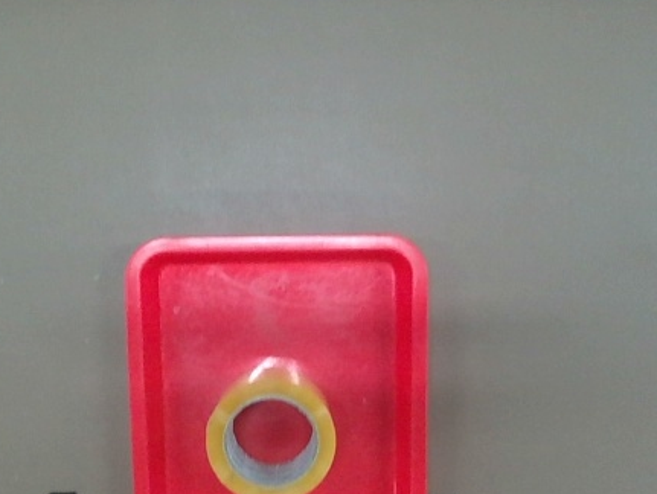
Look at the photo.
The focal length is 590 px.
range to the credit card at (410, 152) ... no credit card in this image
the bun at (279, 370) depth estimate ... no bun visible
camera range to the tray at (186, 325) ... 53.6 centimeters
estimated depth of point (595, 212) ... 55.7 centimeters
estimated depth of point (360, 473) ... 54.5 centimeters
